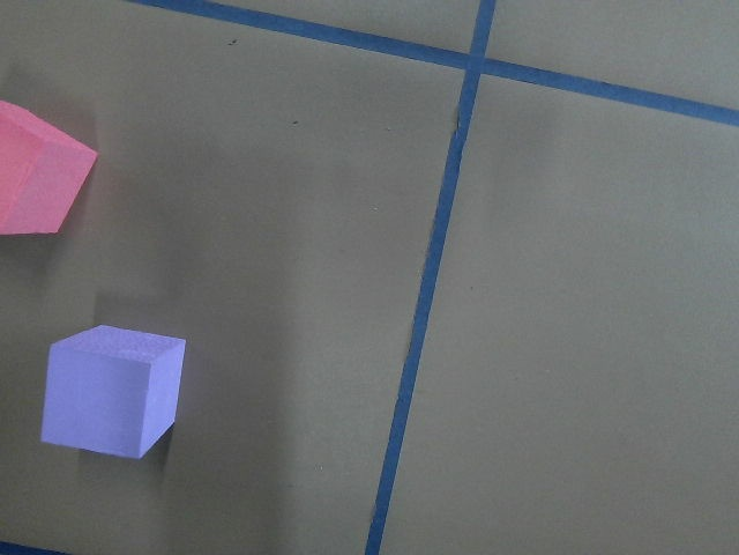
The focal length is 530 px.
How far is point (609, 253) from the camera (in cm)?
36.5
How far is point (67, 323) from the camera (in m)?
0.369
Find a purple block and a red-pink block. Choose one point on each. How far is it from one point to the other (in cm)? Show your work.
Purple block: at (110, 390), depth ≈ 31.3 cm
Red-pink block: at (35, 168), depth ≈ 30.3 cm
Gap in the image plane ≈ 13.4 cm
Depth gap = 31.3 − 30.3 = 1.0 cm
Total distance = √(gap in the image plane² + depth gap²) = √(13.4² + 1.0²) = 13.4 cm
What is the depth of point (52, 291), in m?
0.367
